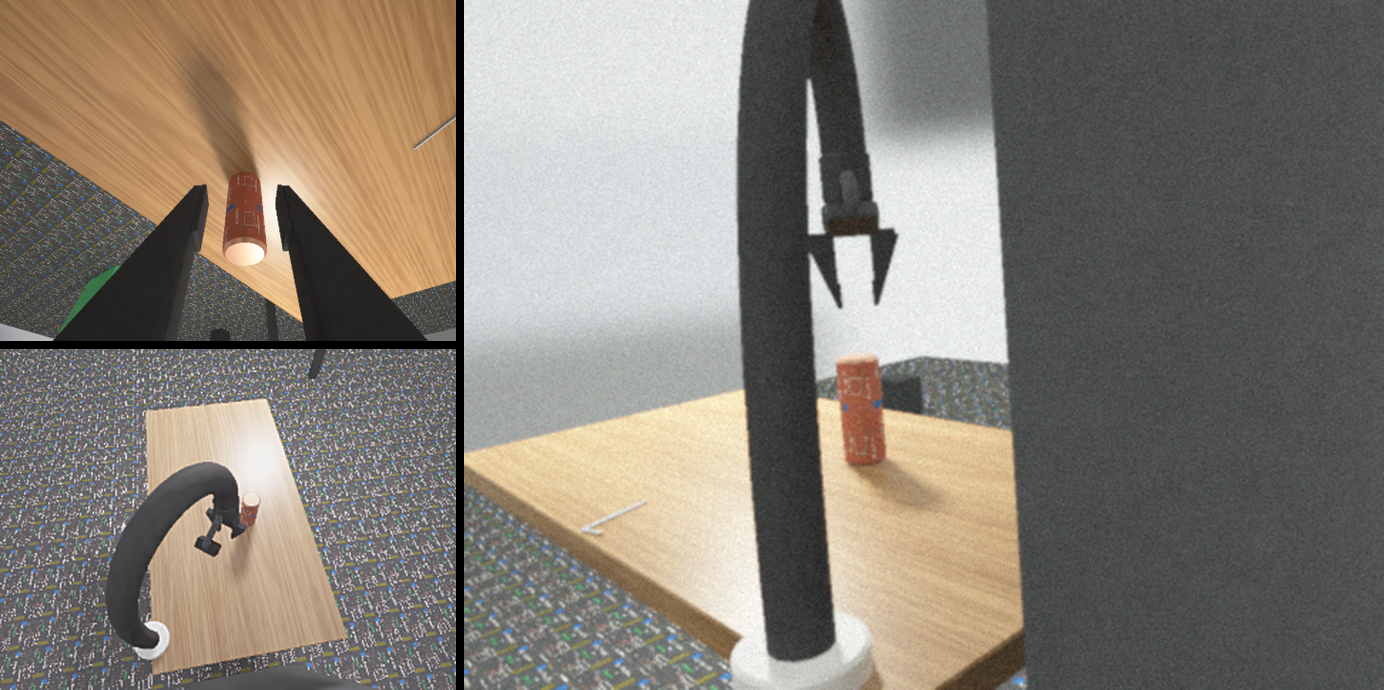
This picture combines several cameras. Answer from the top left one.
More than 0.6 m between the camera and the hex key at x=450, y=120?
no
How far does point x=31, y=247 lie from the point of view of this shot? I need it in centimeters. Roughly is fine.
I'd estimate 209 cm.
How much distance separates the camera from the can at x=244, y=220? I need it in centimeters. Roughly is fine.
Close to 25 cm.
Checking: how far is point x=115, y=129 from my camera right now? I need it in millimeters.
317 mm, roughly.
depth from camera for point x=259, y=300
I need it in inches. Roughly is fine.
It's about 99 in away.
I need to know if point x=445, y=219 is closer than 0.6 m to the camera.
yes
